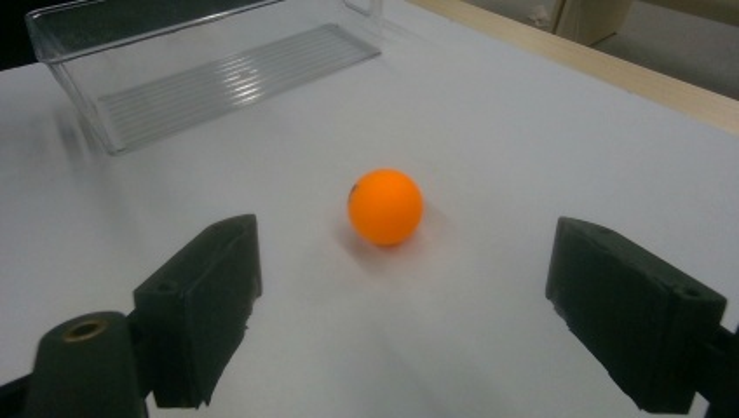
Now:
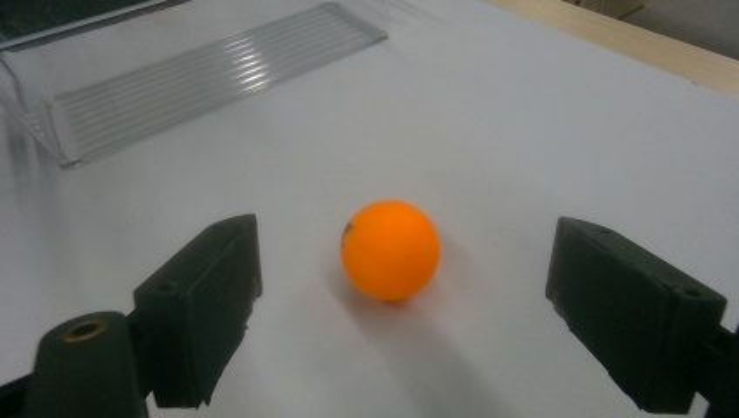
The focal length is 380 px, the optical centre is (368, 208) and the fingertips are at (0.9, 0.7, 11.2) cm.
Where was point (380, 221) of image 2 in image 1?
[380, 183]
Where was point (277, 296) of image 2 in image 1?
[295, 247]
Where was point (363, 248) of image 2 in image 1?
[365, 202]
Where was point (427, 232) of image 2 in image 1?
[415, 194]
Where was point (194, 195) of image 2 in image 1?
[222, 177]
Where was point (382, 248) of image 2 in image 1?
[380, 200]
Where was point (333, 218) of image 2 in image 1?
[339, 191]
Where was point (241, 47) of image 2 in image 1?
[257, 60]
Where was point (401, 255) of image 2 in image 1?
[395, 206]
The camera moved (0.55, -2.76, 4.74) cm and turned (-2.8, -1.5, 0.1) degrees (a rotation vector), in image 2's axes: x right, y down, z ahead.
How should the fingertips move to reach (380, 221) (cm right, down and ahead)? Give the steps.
In image 1: (380, 183)
Lens distortion: small
Corrected for the turn = (380, 183) rotated by (2.8, 1.5, -0.1) degrees = (390, 164)
Shift in y = 164 − 221 = -57 px
Pixels from centre = 164 − 208 = -44 px
Depth = (focal length × move down − pixels from centre × move ahead) ÷ shift = (380 × (-2.76) − (-44) × 4.74) ÷ (-57) = (-1048.8 − (-208.56)) ÷ (-57) = -840.24 ÷ (-57) = 14.7 cm
Right of the camera = (x − centre x) × depth ÷ focal length = (380 − 368) × 14.7 ÷ 380 = 0.5 cm
Down from the camera = (y − centre y) × depth ÷ focal length = (221 − 208) × 14.7 ÷ 380 = 0.5 cm
From the fingertips = (right, down, depth) − fingertips = (0.5, 0.5, 14.7) − (0.9, 0.7, 11.2) = (-0.4, -0.2, 3.5) cm
Would closing now pinch that exact spot? no
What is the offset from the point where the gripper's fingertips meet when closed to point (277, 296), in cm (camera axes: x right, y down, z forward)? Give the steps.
In image 1: (295, 247)
Lens distortion: small
Corrected for the turn = (295, 247) rotated by (2.8, 1.5, -0.1) degrees = (306, 228)
Shift in y = 228 − 296 = -68 px
Pixels from centre = 228 − 208 = 20 px
Depth = (focal length × move down − pixels from centre × move ahead) ÷ shift = (380 × (-2.76) − 20 × 4.74) ÷ (-68) = (-1048.8 − 94.8) ÷ (-68) = -1143.6 ÷ (-68) = 16.8 cm
Right of the camera = (x − centre x) × depth ÷ focal length = (277 − 368) × 16.8 ÷ 380 = -4.0 cm
Down from the camera = (y − centre y) × depth ÷ focal length = (296 − 208) × 16.8 ÷ 380 = 3.9 cm
From the fingertips = (right, down, depth) − fingertips = (-4.0, 3.9, 16.8) − (0.9, 0.7, 11.2) = (-4.9, 3.2, 5.6) cm
Would closing now pinch that exact spot? no
